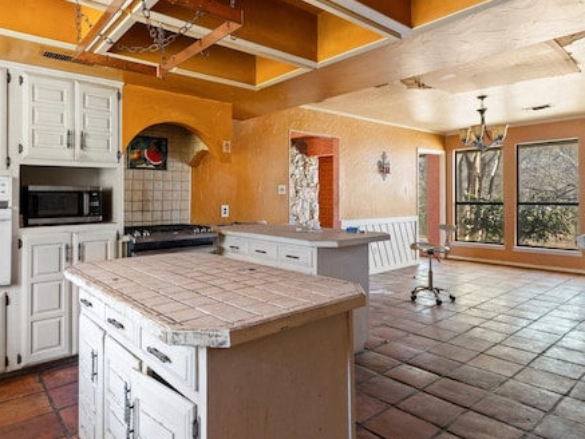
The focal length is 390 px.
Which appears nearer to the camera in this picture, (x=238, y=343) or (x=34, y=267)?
(x=238, y=343)

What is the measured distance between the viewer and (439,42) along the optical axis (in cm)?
237

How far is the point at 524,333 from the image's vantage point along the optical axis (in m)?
3.66

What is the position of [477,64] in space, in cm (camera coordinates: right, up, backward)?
(154, 130, -328)

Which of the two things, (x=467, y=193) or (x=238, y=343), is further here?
(x=467, y=193)

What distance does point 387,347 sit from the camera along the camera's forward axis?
3.30 metres

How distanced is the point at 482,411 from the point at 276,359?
174 centimetres

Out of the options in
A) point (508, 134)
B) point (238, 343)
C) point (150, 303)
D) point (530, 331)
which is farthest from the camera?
point (508, 134)

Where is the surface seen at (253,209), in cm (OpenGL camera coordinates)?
(-47, 13, -460)

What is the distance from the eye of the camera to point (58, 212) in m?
2.90

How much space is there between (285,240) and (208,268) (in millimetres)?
1117

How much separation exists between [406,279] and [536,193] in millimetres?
2824

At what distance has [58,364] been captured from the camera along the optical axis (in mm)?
2970

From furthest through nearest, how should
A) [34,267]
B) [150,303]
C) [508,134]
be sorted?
[508,134] > [34,267] > [150,303]

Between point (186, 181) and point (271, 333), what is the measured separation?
10.0 feet

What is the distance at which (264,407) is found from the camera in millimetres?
1208

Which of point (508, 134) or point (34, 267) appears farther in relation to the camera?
point (508, 134)

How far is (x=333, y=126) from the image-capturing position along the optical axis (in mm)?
5521

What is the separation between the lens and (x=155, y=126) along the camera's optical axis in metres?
3.69

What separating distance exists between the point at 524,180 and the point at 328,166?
3.48 m

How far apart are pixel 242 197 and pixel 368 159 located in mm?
2500

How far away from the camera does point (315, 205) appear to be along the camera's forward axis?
242 inches

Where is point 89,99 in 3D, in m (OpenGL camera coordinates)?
(-1.59, 0.94, -2.92)
